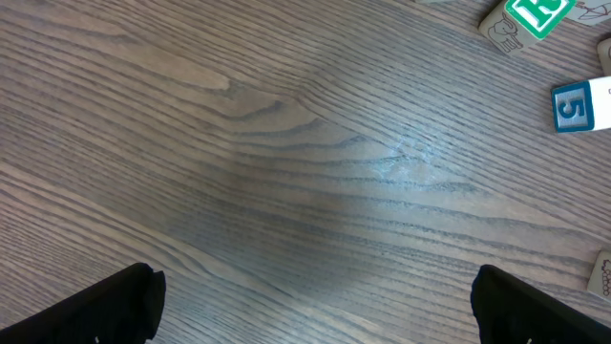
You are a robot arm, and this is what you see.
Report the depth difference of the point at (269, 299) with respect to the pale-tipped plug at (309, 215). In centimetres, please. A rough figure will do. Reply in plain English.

There isn't a pale-tipped plug in this view.

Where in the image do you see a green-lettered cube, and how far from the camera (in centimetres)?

(530, 18), 18 cm

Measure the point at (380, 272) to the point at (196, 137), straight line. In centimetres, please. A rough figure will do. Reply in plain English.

The direct distance between the point at (380, 272) and the point at (196, 137) works out to 16 cm.

